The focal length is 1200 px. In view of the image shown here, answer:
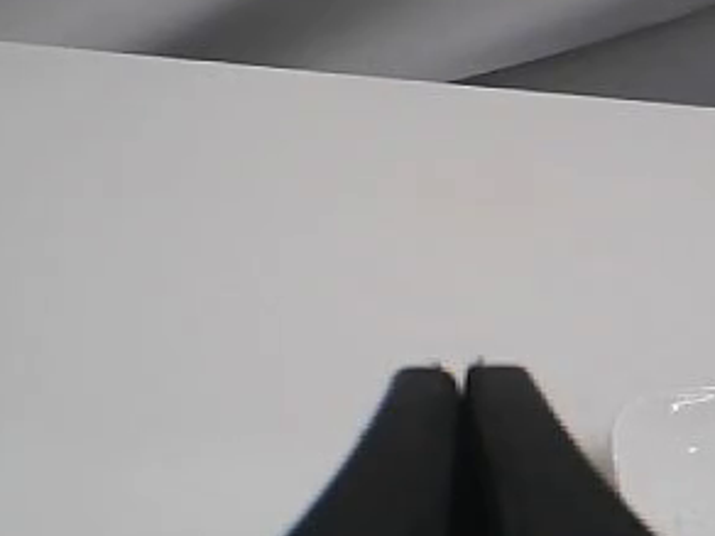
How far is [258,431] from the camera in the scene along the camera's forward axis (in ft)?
1.37

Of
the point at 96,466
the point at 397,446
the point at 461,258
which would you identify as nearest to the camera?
the point at 397,446

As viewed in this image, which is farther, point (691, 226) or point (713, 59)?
point (713, 59)

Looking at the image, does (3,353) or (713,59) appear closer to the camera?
(3,353)

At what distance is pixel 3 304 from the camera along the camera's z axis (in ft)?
1.57

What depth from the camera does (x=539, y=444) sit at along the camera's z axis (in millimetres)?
99

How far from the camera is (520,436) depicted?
100 mm

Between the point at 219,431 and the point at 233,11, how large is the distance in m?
0.50

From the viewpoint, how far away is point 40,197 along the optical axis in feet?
1.80

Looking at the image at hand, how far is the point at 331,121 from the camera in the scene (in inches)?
24.57

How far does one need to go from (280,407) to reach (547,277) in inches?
5.34

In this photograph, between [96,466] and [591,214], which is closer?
[96,466]

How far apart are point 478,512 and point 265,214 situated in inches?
17.56

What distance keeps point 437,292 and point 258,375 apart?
0.09 meters

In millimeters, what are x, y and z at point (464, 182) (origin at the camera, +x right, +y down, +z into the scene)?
(51, -41, 572)

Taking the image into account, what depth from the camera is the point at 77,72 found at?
662 millimetres

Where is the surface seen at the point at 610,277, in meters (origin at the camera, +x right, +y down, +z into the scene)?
(0.106, 0.004, 0.501)

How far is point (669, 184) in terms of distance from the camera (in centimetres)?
57.4

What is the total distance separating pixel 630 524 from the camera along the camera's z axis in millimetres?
86

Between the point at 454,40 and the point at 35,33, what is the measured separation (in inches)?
11.86

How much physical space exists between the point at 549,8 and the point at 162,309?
1.509ft

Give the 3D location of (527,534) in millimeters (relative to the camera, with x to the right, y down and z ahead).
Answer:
(12, 18, 84)

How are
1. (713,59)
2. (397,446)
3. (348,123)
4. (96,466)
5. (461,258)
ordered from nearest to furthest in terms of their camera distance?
(397,446)
(96,466)
(461,258)
(348,123)
(713,59)
